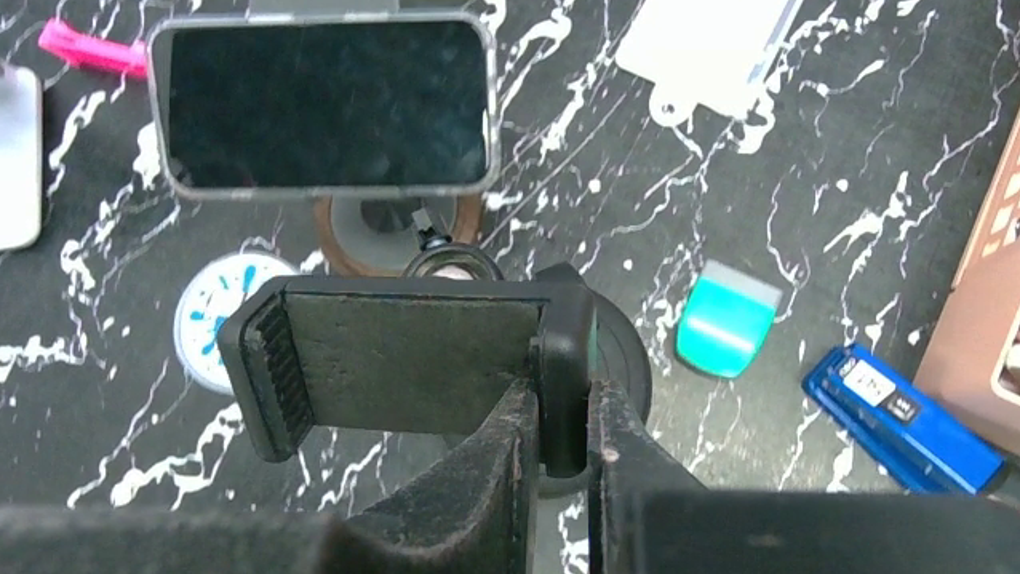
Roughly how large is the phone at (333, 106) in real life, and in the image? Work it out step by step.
Actual span ≈ 15.0 cm
Opposite edges: (154, 110), (495, 103)
Apparent span = √((495 - 154)² + (110 - 103)²) = 341 px
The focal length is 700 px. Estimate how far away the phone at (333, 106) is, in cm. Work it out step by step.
Depth = focal length · actual span / apparent span = 700 · 15.0 / 341 = 30.8 cm
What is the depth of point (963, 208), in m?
0.375
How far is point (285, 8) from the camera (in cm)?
29.2
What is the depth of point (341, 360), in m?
0.147
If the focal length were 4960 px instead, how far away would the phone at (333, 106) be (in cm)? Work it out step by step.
Depth = focal length · actual span / apparent span = 4960 · 15.0 / 341 = 218.2 cm
